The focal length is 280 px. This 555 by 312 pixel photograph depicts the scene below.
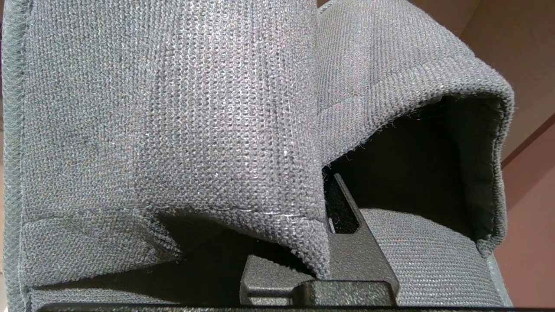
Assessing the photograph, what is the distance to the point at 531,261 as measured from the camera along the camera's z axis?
1.917 ft

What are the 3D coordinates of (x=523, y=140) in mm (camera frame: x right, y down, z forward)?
(551, -36, 626)

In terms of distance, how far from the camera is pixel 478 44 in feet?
2.77

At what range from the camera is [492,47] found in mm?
774

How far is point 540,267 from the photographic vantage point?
56.2 cm

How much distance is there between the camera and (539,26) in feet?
2.06

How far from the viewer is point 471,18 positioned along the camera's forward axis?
90.3cm

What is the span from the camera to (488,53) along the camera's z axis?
30.99 inches

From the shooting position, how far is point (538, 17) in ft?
2.08

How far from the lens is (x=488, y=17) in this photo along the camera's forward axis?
811 millimetres
